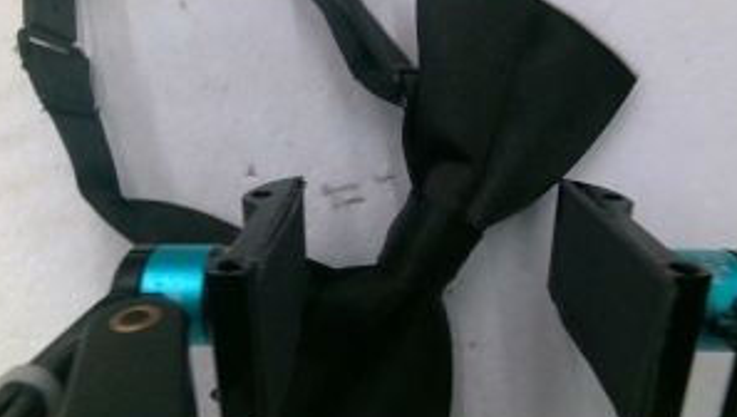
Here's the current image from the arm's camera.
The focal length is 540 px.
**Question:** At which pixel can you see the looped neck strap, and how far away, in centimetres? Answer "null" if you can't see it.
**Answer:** (331, 8), 11.1 cm

